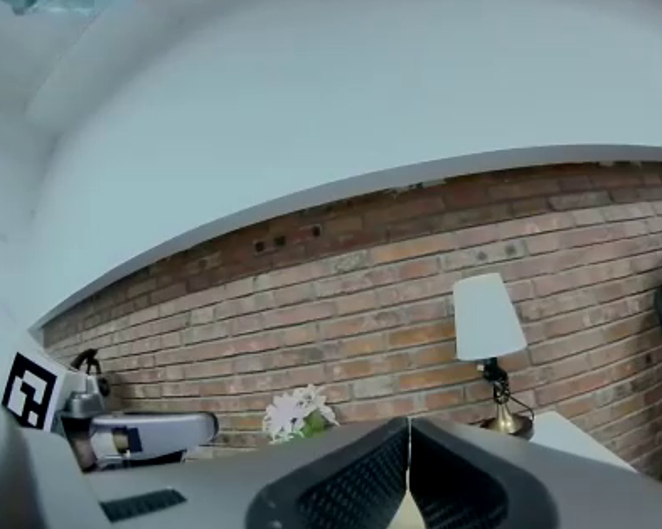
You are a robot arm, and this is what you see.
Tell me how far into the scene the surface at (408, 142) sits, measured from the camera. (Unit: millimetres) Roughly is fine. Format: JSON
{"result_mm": 599}
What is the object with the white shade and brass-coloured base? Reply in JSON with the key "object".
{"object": "table lamp"}
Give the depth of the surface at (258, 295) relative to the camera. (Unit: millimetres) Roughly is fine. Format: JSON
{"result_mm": 816}
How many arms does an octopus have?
An octopus has eight arms.
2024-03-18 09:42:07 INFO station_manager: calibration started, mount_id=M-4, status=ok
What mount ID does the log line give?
M-4
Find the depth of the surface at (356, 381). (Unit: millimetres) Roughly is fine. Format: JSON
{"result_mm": 651}
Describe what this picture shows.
A wide-angle view past dark gripper fingers shows a brick wall with a lamp, pale flowers and a grey device with a black-and-white square marker beside it.
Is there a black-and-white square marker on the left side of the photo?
Yes, there is.
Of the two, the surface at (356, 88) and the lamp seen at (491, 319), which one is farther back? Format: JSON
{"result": "surface at (356, 88)"}
